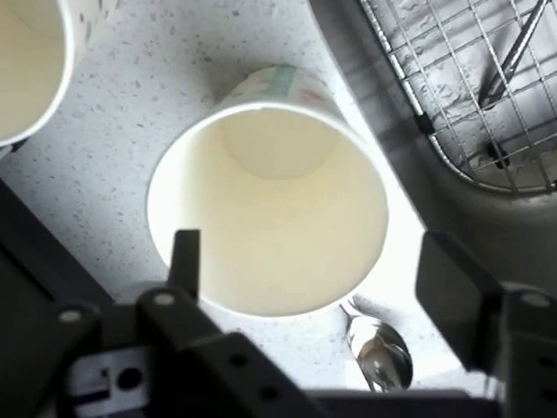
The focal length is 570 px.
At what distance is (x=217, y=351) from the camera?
98mm

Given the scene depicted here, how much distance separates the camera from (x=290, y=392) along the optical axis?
90mm

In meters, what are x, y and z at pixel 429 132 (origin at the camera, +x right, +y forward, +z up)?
(0.133, 0.536, 0.069)

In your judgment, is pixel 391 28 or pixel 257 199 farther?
pixel 391 28

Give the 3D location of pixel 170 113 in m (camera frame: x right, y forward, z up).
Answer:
(-0.059, 0.304, 0.052)

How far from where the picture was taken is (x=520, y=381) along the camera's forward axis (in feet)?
0.32

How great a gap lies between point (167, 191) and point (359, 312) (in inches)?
7.49

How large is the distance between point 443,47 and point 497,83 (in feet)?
0.18

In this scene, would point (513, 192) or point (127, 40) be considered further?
point (513, 192)

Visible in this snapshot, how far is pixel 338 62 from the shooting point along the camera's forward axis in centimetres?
30.3

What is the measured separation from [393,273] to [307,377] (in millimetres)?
102

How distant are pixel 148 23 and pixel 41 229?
0.12 meters

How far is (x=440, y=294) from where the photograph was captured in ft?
0.53

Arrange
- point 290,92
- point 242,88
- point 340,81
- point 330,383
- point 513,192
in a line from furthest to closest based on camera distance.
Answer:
point 513,192, point 330,383, point 340,81, point 242,88, point 290,92

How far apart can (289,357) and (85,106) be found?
0.21 metres

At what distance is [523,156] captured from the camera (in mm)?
557

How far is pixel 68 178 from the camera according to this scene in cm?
32.5

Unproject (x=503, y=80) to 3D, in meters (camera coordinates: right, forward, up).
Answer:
(0.188, 0.515, 0.110)

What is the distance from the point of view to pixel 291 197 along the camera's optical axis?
0.996 feet

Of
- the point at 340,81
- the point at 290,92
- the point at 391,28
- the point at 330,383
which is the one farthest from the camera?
the point at 391,28

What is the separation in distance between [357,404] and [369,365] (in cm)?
27.3

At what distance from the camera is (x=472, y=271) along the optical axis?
0.15 meters
